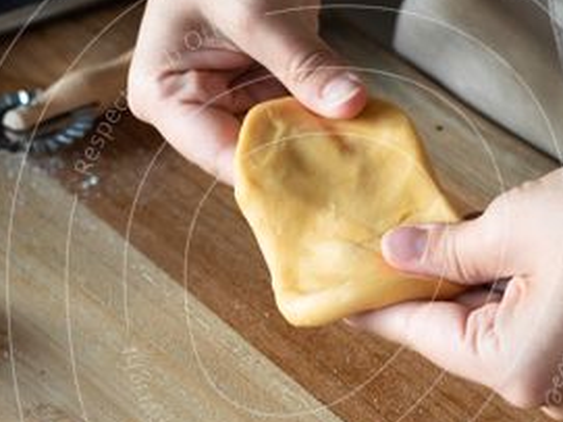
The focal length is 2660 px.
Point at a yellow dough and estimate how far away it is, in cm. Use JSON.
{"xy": [335, 206], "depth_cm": 102.7}
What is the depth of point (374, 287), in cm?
99.6
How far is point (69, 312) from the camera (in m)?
1.09
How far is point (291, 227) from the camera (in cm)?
102.9
